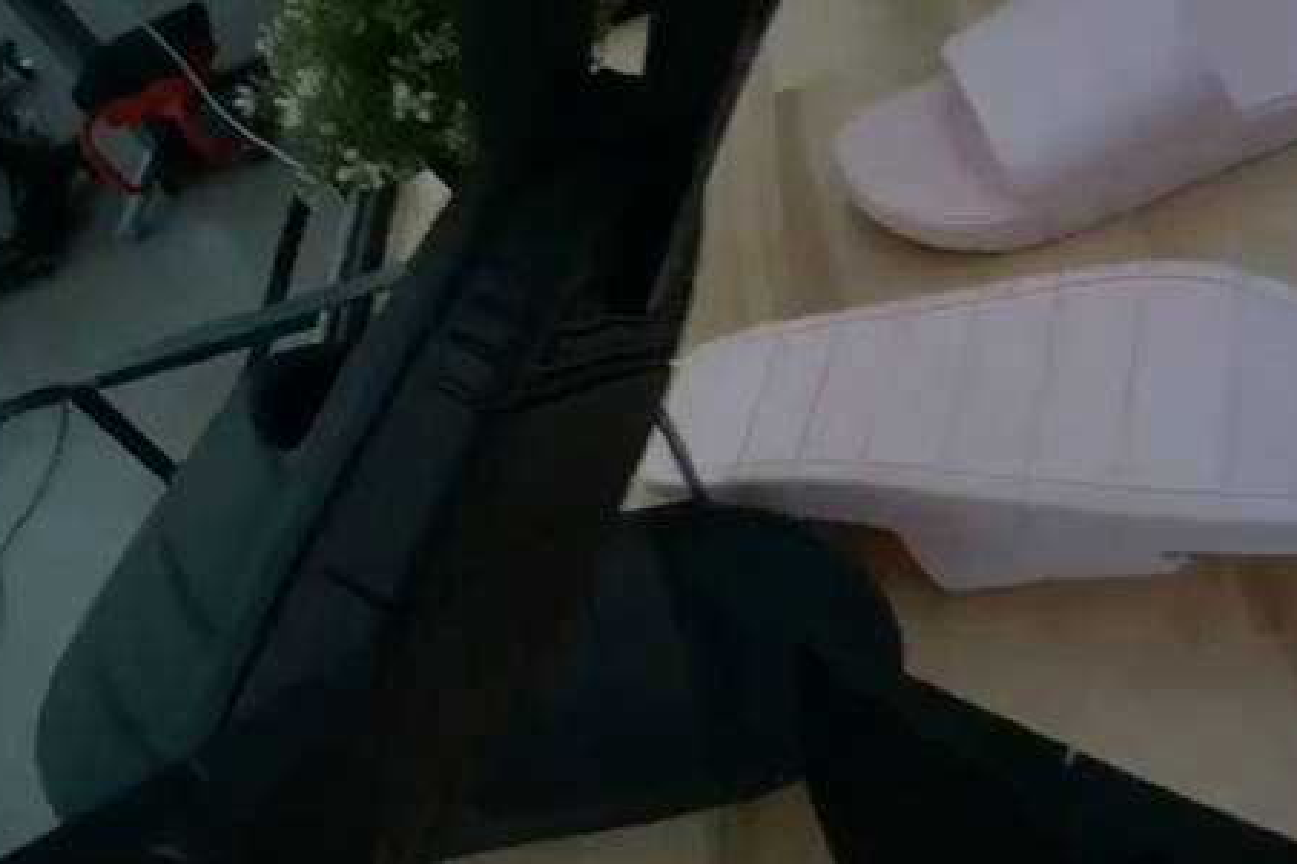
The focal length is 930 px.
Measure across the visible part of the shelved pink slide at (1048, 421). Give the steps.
Real size ≈ 9.9 cm
Endpoints: (1032, 278), (1066, 575)
Size in pixels = √((1066 - 1032)² + (575 - 278)²) = 299 px
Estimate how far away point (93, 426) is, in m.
2.336
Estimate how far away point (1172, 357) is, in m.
0.273
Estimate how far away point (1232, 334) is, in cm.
26.9
